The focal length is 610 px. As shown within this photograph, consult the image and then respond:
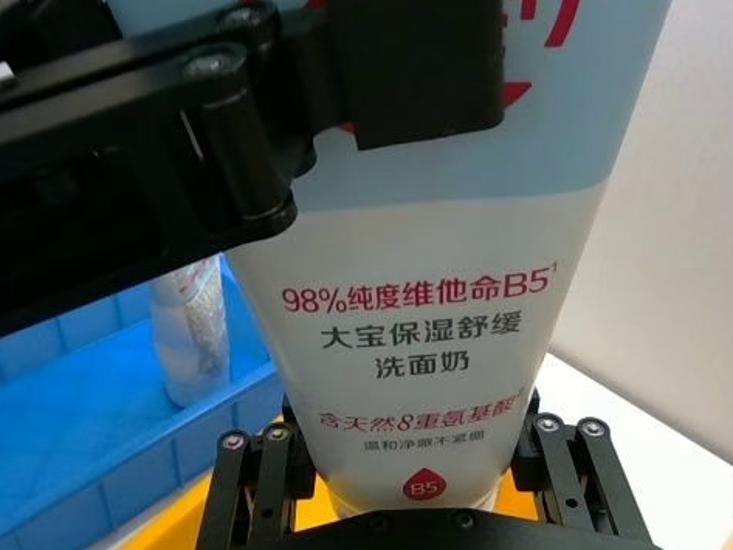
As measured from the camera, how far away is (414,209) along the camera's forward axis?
0.277ft

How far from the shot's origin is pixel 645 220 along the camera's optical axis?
1.446 ft

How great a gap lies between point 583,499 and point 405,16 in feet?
0.376

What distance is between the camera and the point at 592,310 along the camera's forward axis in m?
0.504

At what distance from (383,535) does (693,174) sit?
380 mm

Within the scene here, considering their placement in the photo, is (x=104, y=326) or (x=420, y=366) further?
(x=104, y=326)

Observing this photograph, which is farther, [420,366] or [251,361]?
[251,361]

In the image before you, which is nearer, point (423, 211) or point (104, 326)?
point (423, 211)

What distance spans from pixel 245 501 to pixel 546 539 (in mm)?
68

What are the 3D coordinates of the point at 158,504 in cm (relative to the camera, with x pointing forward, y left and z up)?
(39.0, 13.3, -14.8)

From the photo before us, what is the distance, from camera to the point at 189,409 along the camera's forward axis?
0.371 metres

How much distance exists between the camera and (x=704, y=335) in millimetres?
446

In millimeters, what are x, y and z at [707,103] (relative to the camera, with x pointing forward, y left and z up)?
(380, -216, 109)

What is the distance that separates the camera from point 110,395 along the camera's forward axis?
0.451 metres

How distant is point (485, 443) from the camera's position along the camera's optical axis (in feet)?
0.431

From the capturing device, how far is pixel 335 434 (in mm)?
128

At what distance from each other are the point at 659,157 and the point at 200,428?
356 mm

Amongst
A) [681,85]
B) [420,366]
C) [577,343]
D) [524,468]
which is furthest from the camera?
[577,343]

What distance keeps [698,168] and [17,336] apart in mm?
485

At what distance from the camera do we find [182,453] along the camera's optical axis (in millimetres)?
381

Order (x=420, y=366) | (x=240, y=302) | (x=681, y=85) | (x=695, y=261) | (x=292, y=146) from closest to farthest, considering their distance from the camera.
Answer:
(x=292, y=146), (x=420, y=366), (x=681, y=85), (x=695, y=261), (x=240, y=302)

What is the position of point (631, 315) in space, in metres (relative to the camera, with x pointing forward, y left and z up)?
(0.481, -0.213, -0.033)
